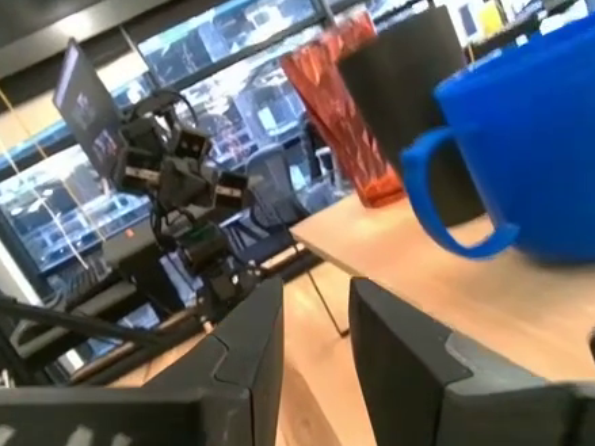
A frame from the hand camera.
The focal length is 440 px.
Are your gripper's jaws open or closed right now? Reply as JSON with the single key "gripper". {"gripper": "open"}
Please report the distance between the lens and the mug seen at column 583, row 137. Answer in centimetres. 16.1
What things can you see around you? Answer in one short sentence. I can see a blue mug, a dark cup and a reddish-orange container on a wooden table, with a robot arm, a chair and large windows behind.
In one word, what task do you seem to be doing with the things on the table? Grasping
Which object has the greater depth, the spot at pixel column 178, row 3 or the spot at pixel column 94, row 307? spot at pixel column 178, row 3
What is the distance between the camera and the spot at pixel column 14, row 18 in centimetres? 325.7
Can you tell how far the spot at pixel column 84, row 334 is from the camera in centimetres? 73.6
